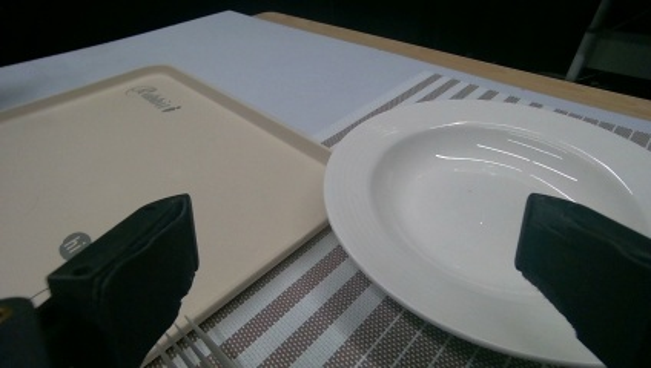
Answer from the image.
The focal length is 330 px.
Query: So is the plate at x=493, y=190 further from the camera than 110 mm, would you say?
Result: yes
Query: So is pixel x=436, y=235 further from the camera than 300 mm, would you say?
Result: no
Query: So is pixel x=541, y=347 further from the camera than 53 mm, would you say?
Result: yes
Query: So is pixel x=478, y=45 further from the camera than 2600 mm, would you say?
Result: no
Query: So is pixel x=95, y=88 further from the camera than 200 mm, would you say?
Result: yes
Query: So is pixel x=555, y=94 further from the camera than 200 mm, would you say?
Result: yes
